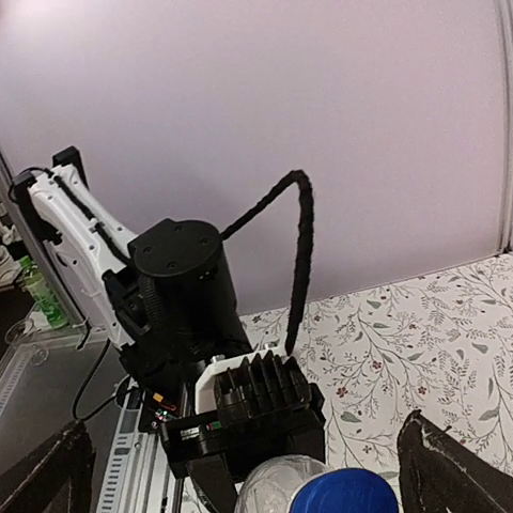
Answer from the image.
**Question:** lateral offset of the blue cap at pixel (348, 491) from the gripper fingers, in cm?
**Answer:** right by 2.9

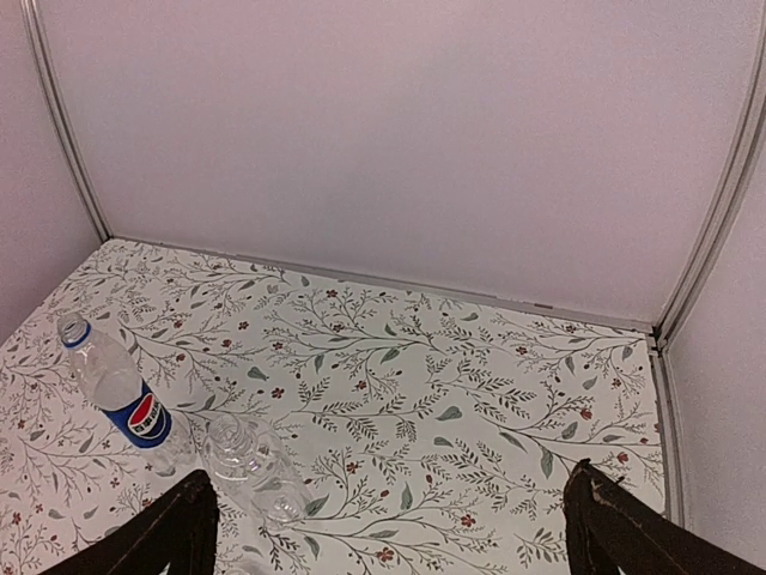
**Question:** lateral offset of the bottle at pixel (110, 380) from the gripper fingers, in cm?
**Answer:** left by 24.4

